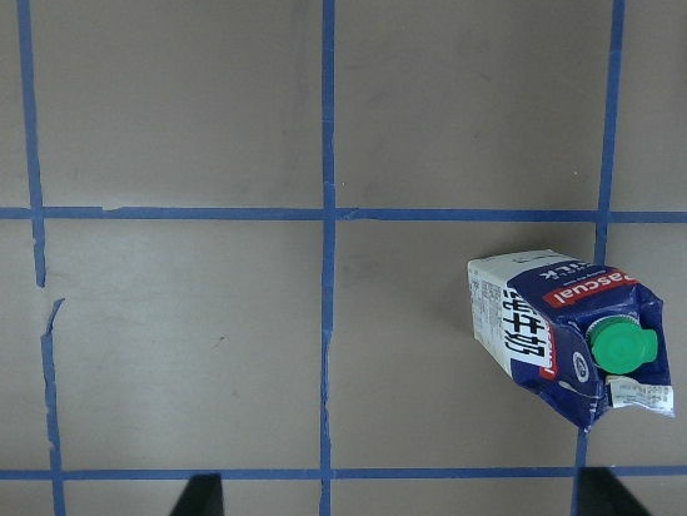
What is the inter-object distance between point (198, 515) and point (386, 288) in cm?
39.0

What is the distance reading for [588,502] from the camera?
0.441ft

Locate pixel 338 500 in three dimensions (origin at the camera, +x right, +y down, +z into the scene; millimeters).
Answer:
(-5, 225, 534)

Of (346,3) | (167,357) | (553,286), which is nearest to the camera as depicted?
(553,286)

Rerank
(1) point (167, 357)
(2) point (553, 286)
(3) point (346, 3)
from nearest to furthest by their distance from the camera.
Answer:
(2) point (553, 286) < (3) point (346, 3) < (1) point (167, 357)

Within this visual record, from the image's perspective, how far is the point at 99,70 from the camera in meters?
0.476

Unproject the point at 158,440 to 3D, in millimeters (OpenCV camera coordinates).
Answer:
(-167, 164, 522)

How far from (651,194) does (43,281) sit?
52.7 cm

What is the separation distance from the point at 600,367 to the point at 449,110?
0.825 feet

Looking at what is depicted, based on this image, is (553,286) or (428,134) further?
(428,134)

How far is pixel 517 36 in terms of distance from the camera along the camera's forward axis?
0.478 m

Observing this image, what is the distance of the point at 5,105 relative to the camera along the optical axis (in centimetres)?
47.8

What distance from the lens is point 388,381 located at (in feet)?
1.700

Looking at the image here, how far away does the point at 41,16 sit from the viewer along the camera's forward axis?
1.539ft

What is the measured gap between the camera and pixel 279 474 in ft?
1.736

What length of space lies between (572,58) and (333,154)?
212 mm

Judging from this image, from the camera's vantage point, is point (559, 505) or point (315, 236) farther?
point (559, 505)

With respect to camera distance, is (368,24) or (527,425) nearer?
(368,24)

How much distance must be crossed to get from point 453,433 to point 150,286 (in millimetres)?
300

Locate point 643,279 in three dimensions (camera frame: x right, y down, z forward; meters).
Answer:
(0.265, 0.019, 0.510)

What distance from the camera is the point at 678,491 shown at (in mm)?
540

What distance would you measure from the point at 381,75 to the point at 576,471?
1.310 ft

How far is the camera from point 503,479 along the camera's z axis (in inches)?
21.04
